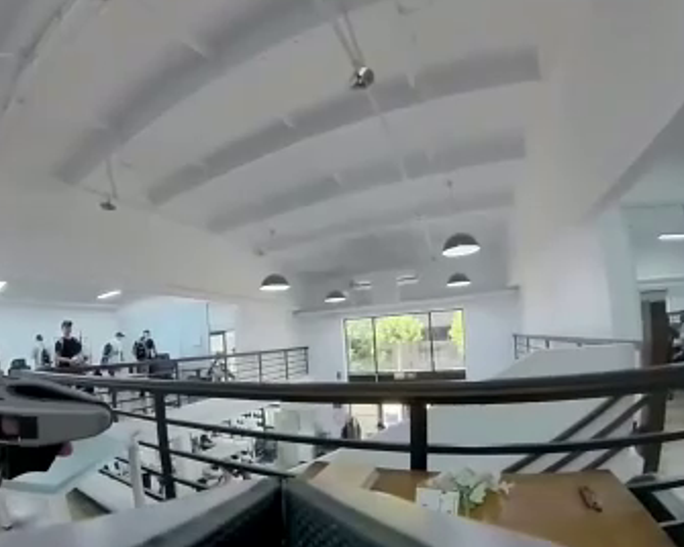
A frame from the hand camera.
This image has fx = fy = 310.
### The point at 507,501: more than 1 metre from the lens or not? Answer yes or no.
No

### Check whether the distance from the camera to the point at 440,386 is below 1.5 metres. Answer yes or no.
Yes

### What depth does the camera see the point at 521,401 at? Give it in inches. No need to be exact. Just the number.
36

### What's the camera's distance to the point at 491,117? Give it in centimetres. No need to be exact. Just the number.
379

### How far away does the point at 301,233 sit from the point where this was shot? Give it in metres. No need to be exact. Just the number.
6.45

